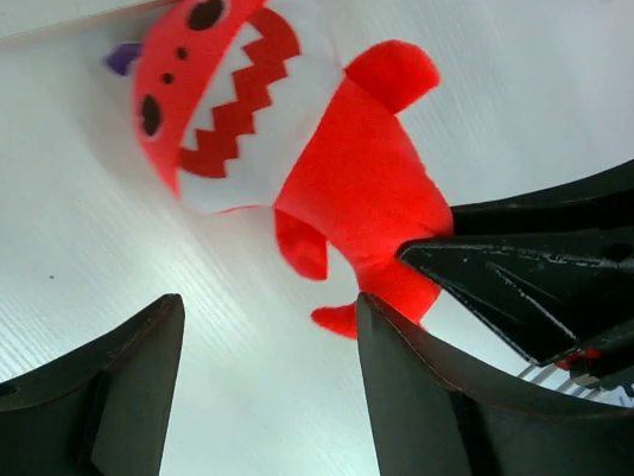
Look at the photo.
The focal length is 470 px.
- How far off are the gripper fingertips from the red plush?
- 92mm
